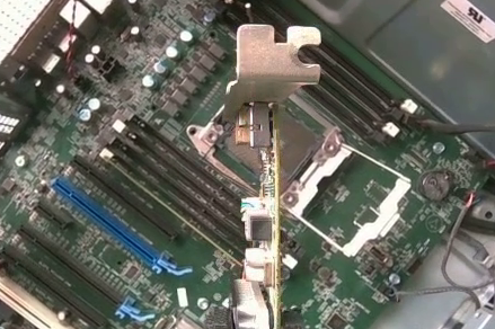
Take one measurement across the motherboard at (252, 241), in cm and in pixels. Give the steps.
Real span ≈ 29.4 cm
Edges: (38, 83), (368, 327)
Span in the image = √((368 - 38)² + (327 - 83)²) = 410 px
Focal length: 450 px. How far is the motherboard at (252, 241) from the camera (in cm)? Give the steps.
Distance = focal length · real span / span in the image = 450 · 29.4 / 410 = 32.3 cm
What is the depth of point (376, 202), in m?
0.32
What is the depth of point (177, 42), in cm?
31.3
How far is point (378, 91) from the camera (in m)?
0.32
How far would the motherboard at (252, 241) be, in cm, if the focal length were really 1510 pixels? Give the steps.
Distance = focal length · real span / span in the image = 1510 · 29.4 / 410 = 108.3 cm
